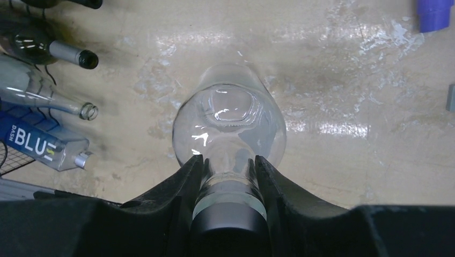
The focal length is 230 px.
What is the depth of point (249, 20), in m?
0.322
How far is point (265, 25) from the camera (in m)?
0.318
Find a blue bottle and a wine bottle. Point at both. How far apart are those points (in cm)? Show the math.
Blue bottle: at (32, 133), depth ≈ 42.8 cm
Wine bottle: at (32, 42), depth ≈ 35.8 cm
Difference in the image plane ≈ 15.5 cm
Depth difference = 42.8 − 35.8 = 7.0 cm
Straight-line distance = √(difference in the image plane² + depth difference²) = √(15.5² + 7.0²) = 17.0 cm
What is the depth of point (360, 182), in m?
0.352
